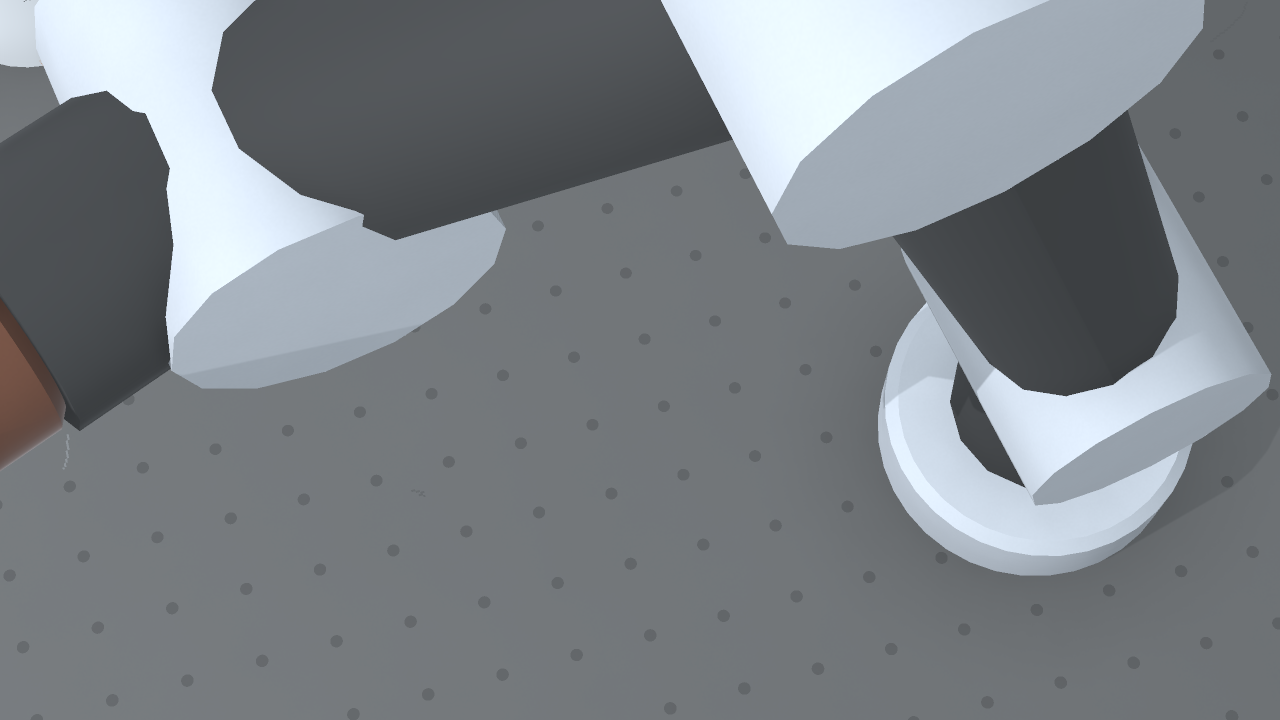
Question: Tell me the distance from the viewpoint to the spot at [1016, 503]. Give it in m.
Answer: Roughly 0.772 metres

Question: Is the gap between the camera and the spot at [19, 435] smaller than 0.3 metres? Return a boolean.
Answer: False

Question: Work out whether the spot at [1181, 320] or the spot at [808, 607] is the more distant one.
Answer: The spot at [808, 607]

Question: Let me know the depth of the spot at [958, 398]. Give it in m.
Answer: Roughly 0.767 metres

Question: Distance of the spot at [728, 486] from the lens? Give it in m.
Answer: Roughly 0.811 metres

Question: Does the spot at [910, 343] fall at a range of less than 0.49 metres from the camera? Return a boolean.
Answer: False

